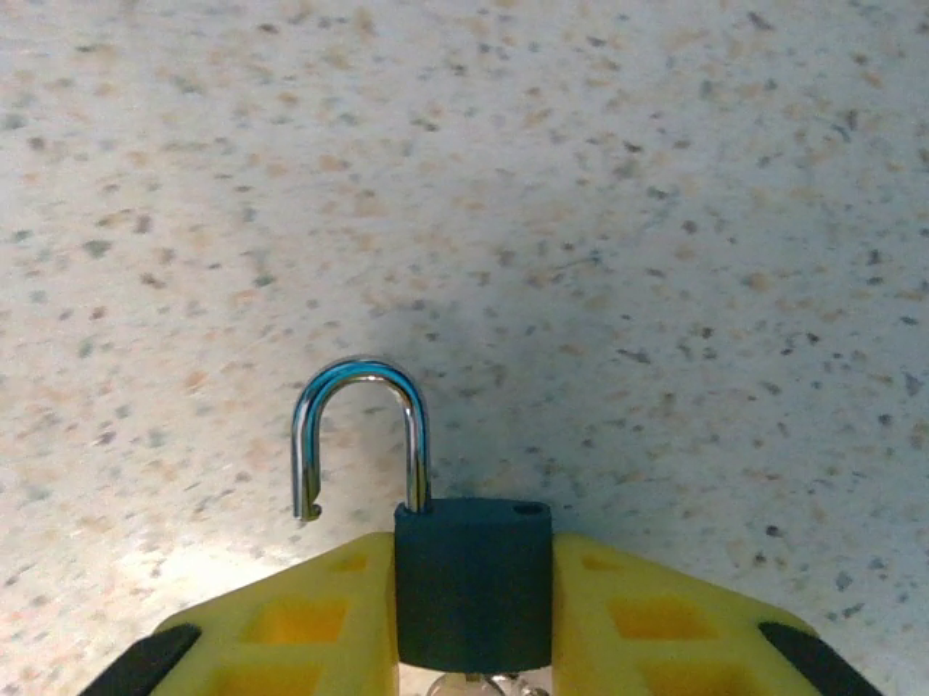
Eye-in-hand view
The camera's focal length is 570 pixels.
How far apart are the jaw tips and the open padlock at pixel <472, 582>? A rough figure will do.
11 mm

